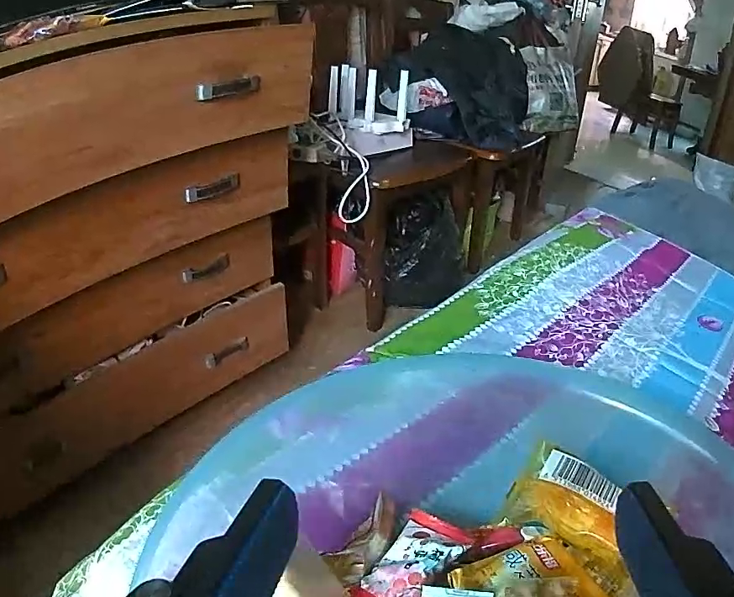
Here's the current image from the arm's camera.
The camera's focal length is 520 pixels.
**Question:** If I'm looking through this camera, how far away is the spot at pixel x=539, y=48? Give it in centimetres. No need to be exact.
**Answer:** 171 centimetres.

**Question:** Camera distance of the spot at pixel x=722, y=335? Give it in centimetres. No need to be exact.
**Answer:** 56 centimetres.

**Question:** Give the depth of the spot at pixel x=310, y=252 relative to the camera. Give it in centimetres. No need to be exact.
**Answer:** 145 centimetres.

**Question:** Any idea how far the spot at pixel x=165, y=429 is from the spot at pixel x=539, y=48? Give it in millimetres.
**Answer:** 1749 millimetres.

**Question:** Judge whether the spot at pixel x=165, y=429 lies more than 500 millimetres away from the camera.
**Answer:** Yes.

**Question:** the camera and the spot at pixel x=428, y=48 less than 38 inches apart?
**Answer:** No.

